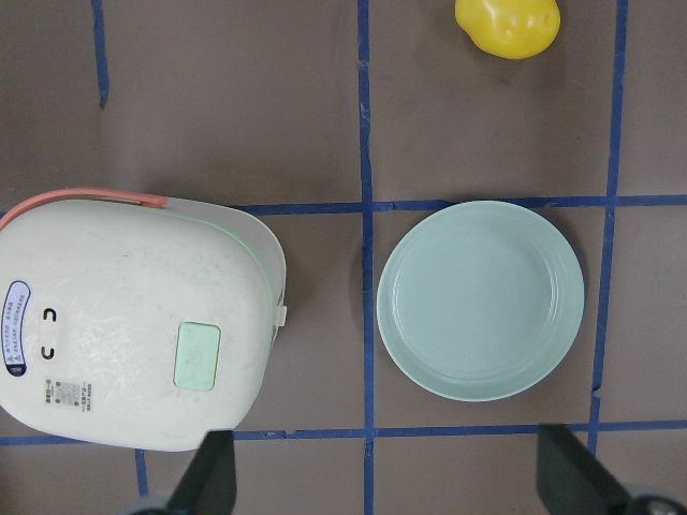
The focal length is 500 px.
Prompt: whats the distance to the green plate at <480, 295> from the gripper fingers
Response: I'd put it at 13.9 in.

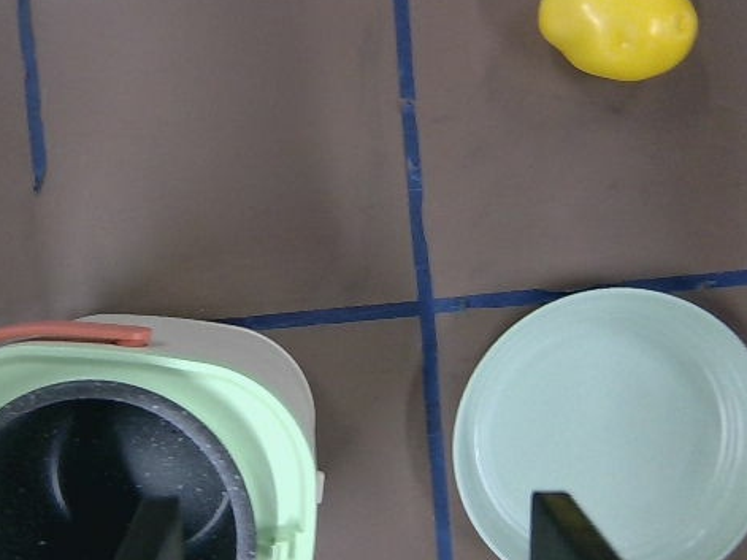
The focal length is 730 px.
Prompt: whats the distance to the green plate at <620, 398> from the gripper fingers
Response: I'd put it at 14.4 in.

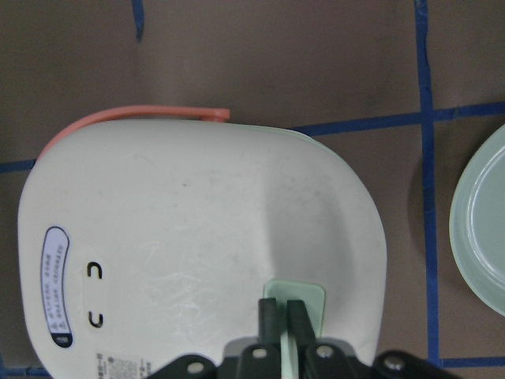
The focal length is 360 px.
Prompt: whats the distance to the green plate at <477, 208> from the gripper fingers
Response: I'd put it at 9.2 in.

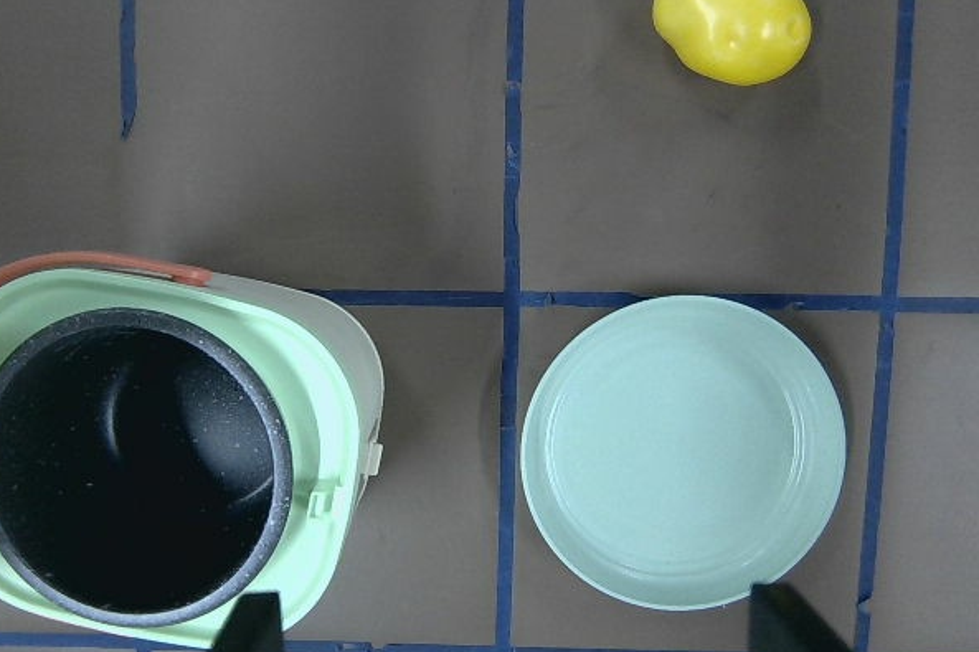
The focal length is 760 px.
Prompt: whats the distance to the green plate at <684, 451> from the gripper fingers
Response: I'd put it at 14.0 in.

